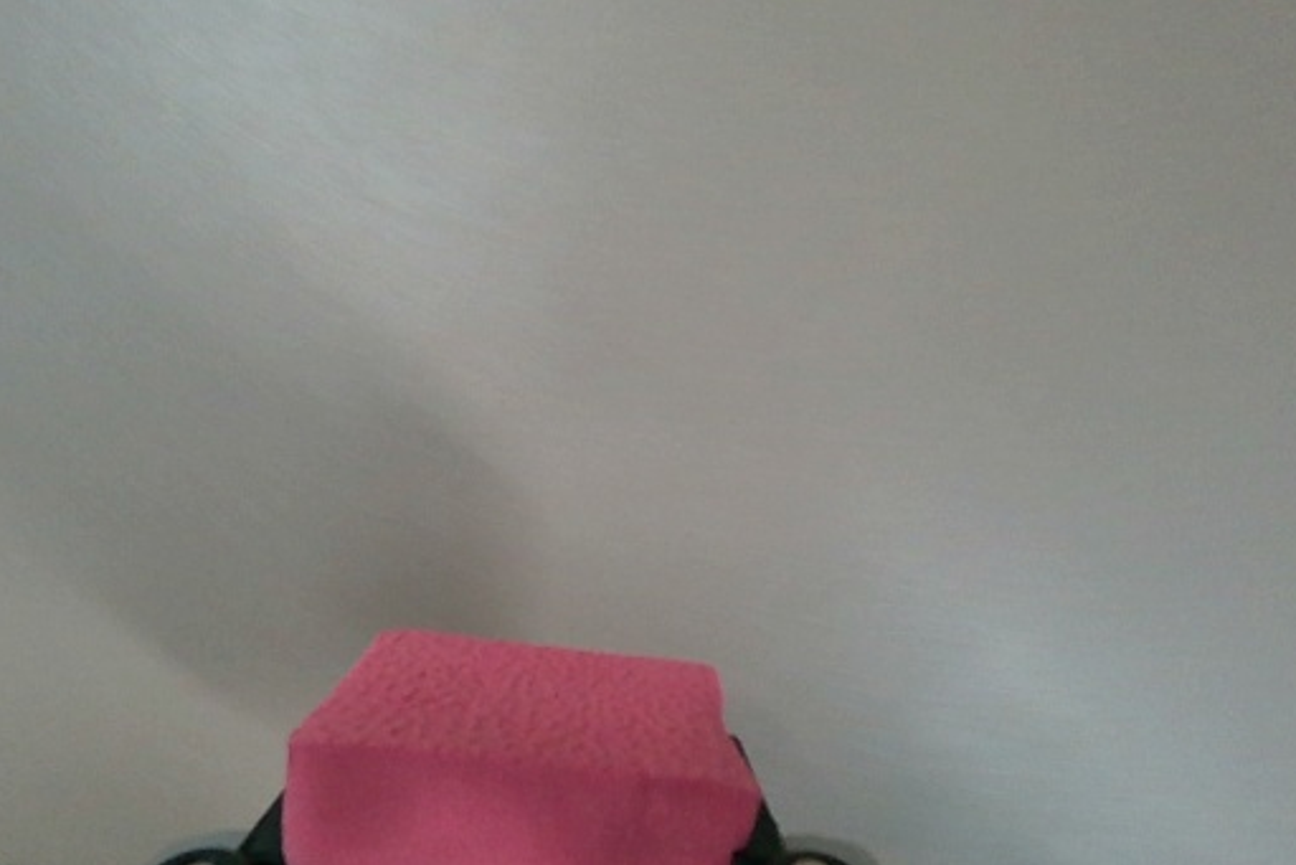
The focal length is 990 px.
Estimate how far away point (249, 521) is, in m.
0.239
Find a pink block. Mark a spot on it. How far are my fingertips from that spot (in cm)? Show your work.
Where the fingertips would meet: pixel (529, 826), depth ≈ 16.4 cm
Pink block: pixel (518, 818), depth ≈ 12.1 cm
Ahead = object depth − fingertip depth = 12.1 − 16.4 = -4.3 cm
Right of the fingertips ≈ 0.1 cm
Down from the fingertips ≈ -1.8 cm
Total distance = √(ahead² + right² + down²) = √((-4.3)² + 0.1² + (-1.8)²) = 4.7 cm
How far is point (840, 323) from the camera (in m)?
0.244
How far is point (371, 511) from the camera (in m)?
0.241
